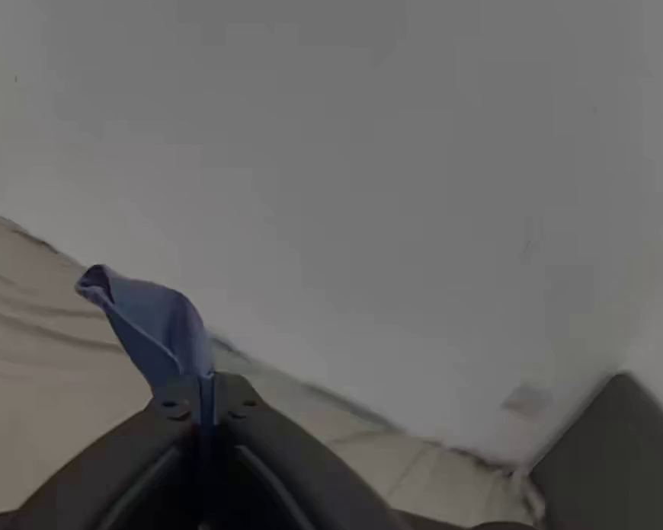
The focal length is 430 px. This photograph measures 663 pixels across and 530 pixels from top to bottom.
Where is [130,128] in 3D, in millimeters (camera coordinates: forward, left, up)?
(886, 458, 315)

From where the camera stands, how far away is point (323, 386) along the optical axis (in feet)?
3.938

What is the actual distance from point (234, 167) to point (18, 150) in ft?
1.904

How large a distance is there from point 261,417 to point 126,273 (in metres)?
1.059

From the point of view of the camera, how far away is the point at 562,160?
1.024m

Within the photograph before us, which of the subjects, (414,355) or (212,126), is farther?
(414,355)

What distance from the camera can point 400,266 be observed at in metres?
1.080

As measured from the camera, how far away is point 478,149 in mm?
990

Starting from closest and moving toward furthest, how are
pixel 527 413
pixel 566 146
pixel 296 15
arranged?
pixel 296 15 → pixel 566 146 → pixel 527 413

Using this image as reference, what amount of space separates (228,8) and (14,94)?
0.595 metres

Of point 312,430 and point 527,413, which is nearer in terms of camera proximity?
point 312,430

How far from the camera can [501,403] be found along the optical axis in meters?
1.294

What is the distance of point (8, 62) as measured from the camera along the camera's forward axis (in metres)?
0.780

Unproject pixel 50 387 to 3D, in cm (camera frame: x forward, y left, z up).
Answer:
(66.2, 49.2, -24.8)

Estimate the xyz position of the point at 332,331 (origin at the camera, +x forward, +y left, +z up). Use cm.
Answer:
(113.2, -0.7, -17.3)

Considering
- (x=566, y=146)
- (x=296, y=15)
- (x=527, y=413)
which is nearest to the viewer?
(x=296, y=15)

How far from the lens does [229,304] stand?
3.538 feet

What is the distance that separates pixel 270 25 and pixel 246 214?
0.438 m

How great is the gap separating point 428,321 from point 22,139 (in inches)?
45.88

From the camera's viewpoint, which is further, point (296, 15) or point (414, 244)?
point (414, 244)

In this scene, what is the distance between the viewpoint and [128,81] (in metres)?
0.845

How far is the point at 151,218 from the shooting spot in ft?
3.196

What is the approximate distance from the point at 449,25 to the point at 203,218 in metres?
0.734
